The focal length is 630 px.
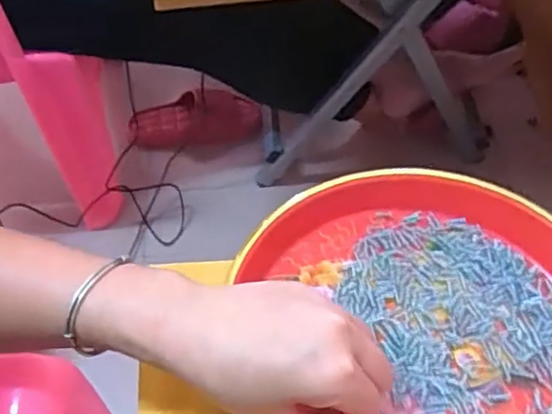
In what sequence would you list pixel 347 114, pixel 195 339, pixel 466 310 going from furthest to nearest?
pixel 347 114 > pixel 466 310 > pixel 195 339

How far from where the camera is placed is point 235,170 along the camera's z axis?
1.14 meters

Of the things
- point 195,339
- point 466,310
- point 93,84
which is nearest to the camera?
point 195,339

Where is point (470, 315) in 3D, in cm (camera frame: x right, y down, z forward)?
(11.6, 6.7, 40.4)

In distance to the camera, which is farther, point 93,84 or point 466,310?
point 93,84

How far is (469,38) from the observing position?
1.25 metres

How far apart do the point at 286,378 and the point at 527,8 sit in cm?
120.4

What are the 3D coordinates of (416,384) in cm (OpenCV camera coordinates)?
(7.9, 10.3, 37.4)

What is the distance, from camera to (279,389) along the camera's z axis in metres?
0.29

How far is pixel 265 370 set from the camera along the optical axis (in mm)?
294

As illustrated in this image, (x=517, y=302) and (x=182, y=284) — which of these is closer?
(x=182, y=284)

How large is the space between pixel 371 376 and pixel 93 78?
70.0cm

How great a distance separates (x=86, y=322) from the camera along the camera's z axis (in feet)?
0.99

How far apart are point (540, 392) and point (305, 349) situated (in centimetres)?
16.3

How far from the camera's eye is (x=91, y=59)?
884 mm

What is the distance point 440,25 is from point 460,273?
96.5cm

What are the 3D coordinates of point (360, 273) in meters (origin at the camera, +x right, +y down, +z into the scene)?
(0.052, 0.044, 0.419)

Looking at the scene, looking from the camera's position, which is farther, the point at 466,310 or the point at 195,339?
the point at 466,310

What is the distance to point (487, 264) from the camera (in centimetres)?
42.4

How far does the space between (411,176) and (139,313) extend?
22.0 cm

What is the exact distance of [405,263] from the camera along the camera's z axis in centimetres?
42.6

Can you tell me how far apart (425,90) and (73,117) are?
61.0cm

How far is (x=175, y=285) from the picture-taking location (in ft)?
1.03
